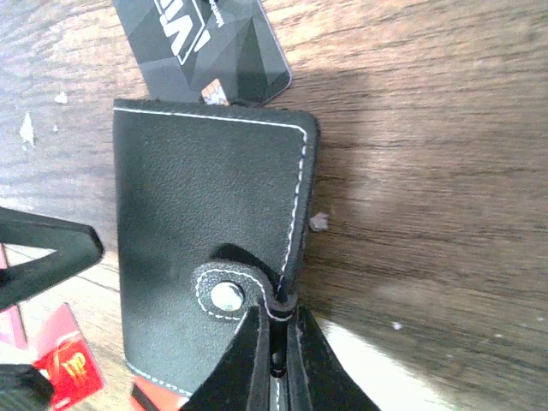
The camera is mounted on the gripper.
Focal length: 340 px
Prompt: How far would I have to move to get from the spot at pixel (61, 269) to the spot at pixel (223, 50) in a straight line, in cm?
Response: 10.6 centimeters.

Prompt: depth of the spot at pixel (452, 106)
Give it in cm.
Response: 7.5 centimeters.

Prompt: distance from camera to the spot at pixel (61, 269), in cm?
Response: 13.3 centimeters.

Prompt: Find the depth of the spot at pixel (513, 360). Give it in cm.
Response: 7.7 centimeters.

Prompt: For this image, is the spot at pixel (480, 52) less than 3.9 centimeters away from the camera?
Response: No.

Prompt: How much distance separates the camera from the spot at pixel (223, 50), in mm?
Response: 104 millimeters.

